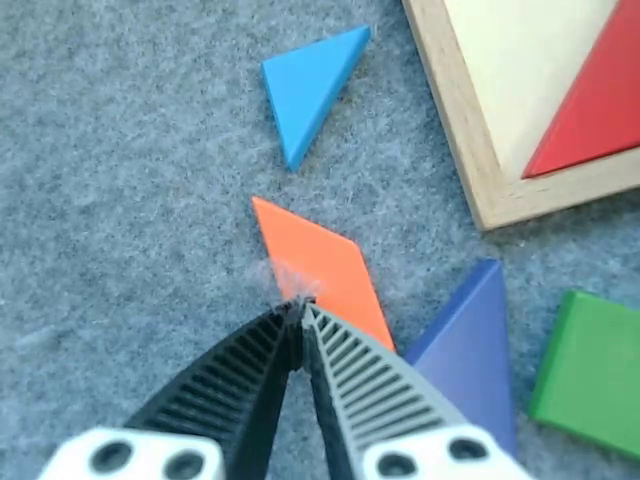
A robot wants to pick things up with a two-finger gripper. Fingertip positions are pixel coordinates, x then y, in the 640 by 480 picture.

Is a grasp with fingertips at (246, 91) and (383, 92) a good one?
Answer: Yes

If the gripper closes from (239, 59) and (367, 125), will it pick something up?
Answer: Yes

